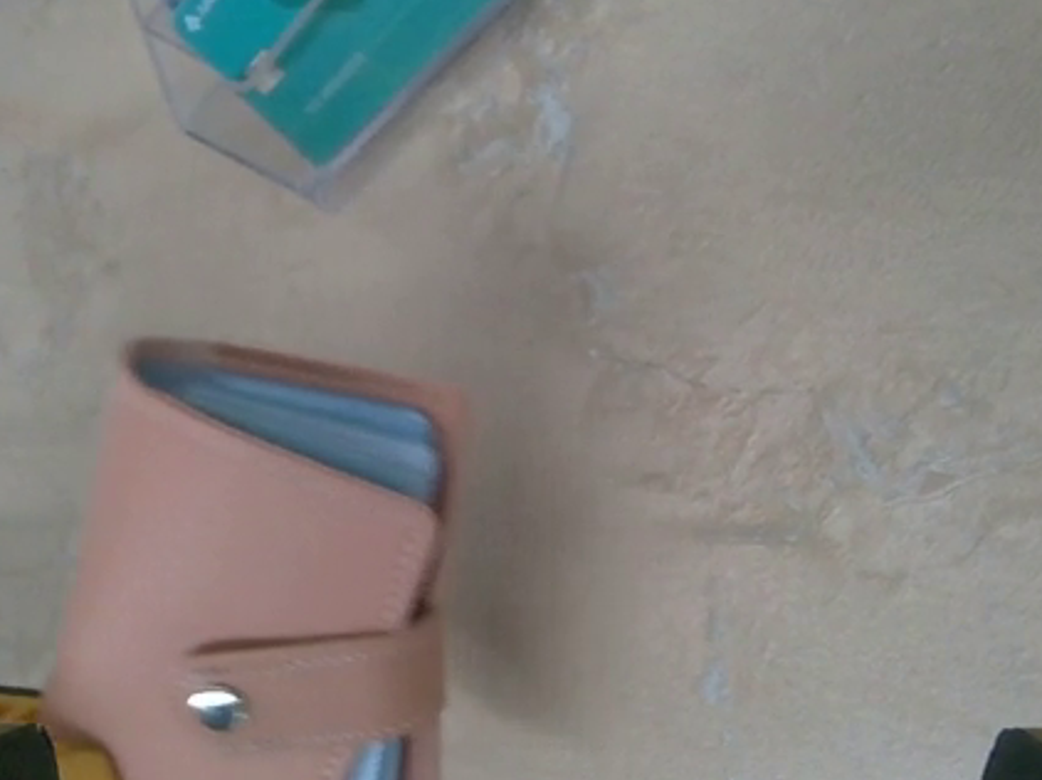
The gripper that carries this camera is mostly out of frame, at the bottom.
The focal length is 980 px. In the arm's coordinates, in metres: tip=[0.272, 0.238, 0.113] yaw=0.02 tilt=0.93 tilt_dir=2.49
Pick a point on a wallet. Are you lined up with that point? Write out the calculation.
Wallet: pixel (250, 655)
Where the gripper would land if lowered vertically: (952, 646)
Offset right in the image ≈ -0.093 m
Offset up in the image ≈ -0.004 m
Image right, in the arm's axes = (cos(yaw), sin(yaw)) = (cos(0.02), sin(0.02)) = (1.000, 0.020)
Image up, in the arm's axes = (-sin(yaw), cos(yaw)) = (-0.020, 1.000)
Move = offset right × image right + offset up × image up = -0.093 × (1.000, 0.020) + (-0.004) × (-0.020, 1.000) = (-0.093, -0.006) m
New position = tip + move = (0.272, 0.238) + (-0.093, -0.006) = (0.179, 0.232) m
Distance to move = √((-0.093)² + (-0.006)²) = 0.093 m
Lined up (within 0.02 m)? 0.093 ≥ 0.02, so no
